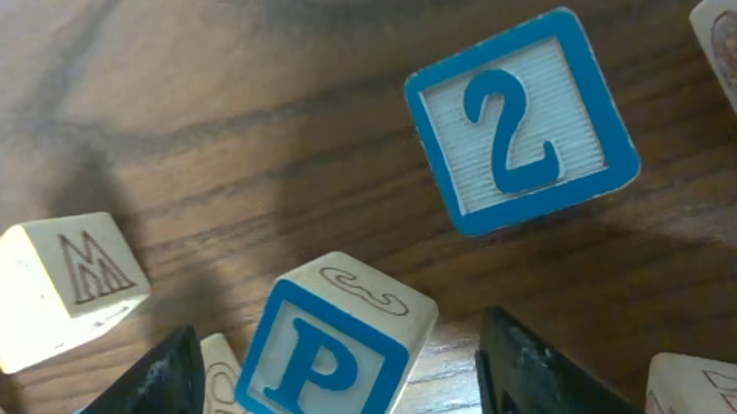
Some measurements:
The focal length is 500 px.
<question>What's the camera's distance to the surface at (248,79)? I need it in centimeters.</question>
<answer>13.0</answer>
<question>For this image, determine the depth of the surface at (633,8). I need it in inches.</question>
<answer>4.0</answer>
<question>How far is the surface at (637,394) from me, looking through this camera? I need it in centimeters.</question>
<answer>10.9</answer>
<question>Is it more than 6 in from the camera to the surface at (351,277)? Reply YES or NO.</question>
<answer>NO</answer>
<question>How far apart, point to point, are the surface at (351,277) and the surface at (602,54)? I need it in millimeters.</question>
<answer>70</answer>
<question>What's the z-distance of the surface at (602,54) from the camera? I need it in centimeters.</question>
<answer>10.5</answer>
